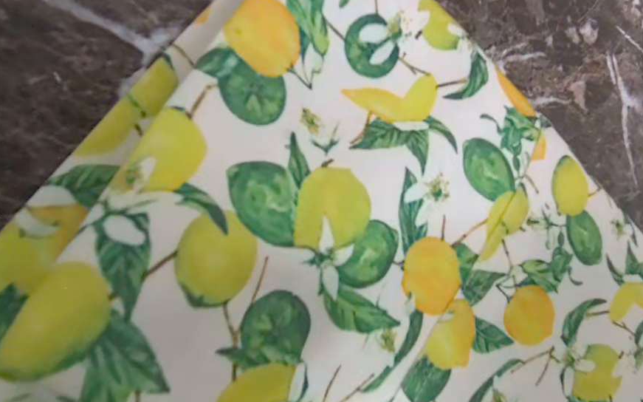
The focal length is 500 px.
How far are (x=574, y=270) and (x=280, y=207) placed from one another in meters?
0.12

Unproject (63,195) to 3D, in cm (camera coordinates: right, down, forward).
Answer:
(-6.4, -0.1, 14.3)

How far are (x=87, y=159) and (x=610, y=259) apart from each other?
0.597 feet

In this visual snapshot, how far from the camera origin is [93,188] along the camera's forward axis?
0.14 metres

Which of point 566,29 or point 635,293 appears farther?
point 566,29

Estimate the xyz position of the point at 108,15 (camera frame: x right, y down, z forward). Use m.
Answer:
(-0.059, -0.049, 0.159)

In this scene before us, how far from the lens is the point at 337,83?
15.8cm

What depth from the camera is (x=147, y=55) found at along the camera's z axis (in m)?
0.16

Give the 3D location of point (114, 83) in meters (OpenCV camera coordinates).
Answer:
(-0.057, -0.031, 0.157)

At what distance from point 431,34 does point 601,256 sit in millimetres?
104

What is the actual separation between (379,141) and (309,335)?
5.8 cm

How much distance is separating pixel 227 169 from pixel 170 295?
3.4cm

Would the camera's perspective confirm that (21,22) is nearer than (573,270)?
Yes

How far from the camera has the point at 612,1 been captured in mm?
259

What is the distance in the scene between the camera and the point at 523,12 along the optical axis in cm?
22.8

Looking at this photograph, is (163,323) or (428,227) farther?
(428,227)

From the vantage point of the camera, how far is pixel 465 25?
212 mm

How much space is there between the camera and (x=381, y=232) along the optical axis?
0.15 metres

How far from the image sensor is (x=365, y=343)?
146 mm

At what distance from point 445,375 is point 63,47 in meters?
0.14

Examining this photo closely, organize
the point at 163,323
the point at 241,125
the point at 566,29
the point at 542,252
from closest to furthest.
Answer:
1. the point at 163,323
2. the point at 241,125
3. the point at 542,252
4. the point at 566,29

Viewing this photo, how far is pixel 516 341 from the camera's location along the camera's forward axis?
167 mm

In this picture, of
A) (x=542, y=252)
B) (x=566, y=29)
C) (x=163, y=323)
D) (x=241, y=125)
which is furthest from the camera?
(x=566, y=29)
